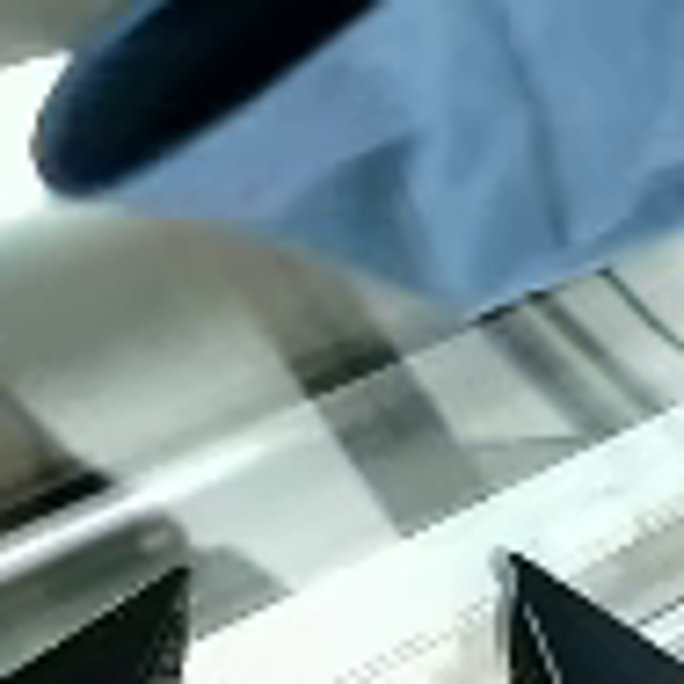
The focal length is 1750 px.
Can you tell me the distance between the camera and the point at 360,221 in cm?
26.1

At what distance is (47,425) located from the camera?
252 mm

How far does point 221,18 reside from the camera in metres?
0.219

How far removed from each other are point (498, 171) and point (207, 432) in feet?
0.200

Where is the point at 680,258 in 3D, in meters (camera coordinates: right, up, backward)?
(0.063, 0.015, -0.324)

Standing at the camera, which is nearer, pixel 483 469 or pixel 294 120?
pixel 294 120

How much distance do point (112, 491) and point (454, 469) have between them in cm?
7.9

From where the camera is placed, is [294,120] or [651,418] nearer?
[294,120]

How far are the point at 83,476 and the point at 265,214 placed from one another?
0.051 meters

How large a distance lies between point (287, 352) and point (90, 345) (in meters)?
0.038

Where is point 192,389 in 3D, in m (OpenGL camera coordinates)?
(-0.023, -0.007, -0.266)

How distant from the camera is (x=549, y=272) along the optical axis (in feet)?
0.980

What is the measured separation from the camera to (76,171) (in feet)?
0.726

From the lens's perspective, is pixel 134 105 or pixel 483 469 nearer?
pixel 134 105

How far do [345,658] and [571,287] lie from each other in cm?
9.2

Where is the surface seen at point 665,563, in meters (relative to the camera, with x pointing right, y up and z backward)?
(0.077, -0.053, -0.415)

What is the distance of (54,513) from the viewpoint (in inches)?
10.48

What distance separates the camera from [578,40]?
0.258 meters

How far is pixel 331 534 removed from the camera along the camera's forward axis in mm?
315

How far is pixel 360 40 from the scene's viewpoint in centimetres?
23.2
